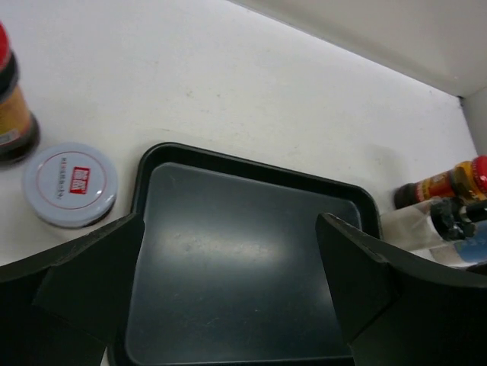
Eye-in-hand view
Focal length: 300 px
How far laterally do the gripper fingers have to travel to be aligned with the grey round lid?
116 mm to the left
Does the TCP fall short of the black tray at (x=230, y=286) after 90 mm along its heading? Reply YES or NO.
NO
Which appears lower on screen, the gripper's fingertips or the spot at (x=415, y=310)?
The spot at (x=415, y=310)
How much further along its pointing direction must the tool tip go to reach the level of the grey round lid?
Approximately 57 mm
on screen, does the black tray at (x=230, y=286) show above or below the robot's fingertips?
Below
